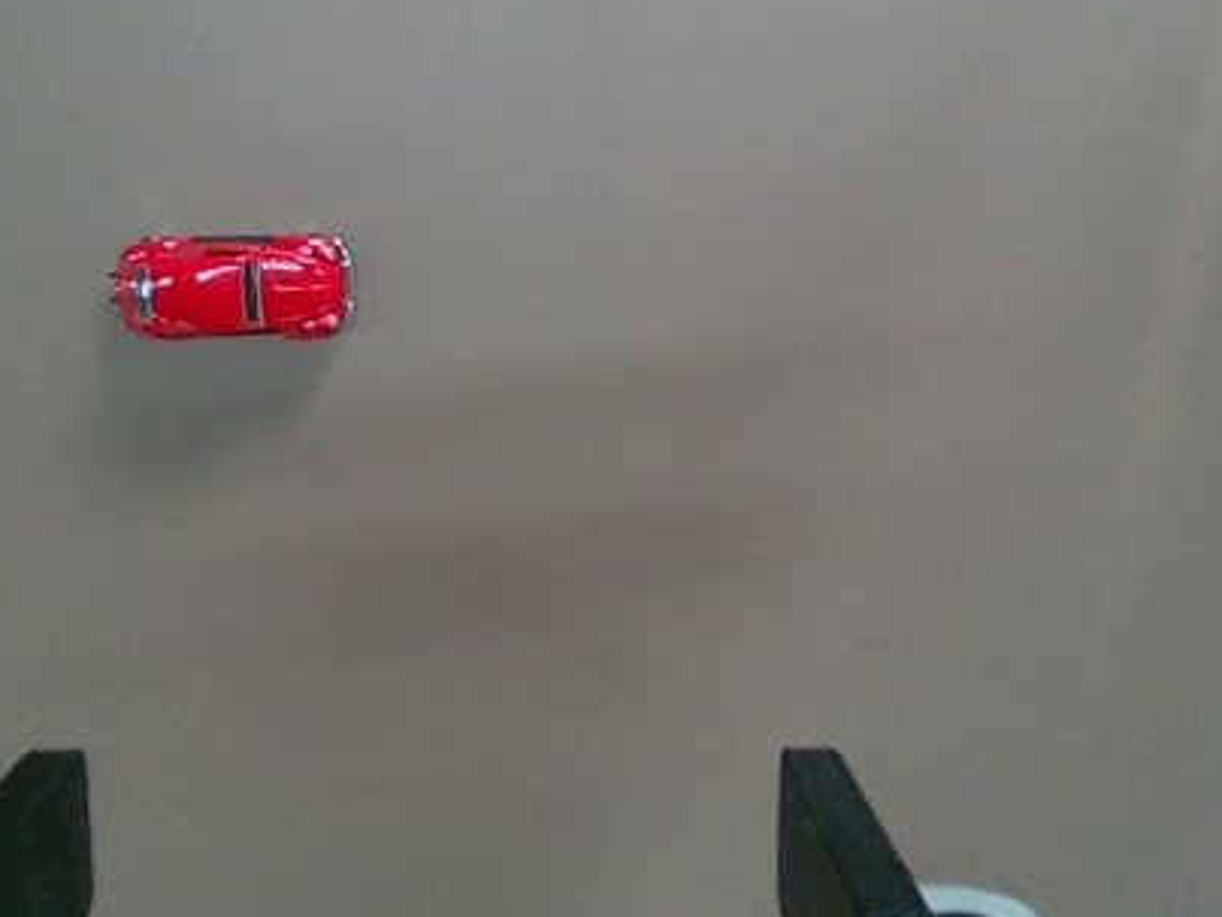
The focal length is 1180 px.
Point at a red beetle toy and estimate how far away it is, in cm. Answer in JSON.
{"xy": [176, 285], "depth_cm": 50.3}
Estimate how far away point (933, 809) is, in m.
0.60
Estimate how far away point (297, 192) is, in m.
0.55
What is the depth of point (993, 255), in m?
0.55
